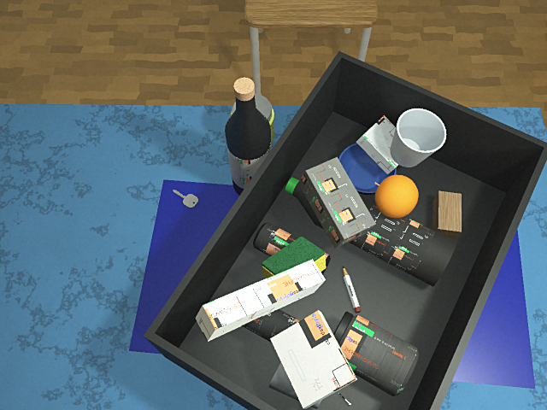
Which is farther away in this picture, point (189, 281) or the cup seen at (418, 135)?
cup seen at (418, 135)
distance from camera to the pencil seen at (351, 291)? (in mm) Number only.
958
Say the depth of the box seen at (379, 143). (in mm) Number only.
1006
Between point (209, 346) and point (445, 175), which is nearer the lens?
point (209, 346)
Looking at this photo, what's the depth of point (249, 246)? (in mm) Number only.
1007
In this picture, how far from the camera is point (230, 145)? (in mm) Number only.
899
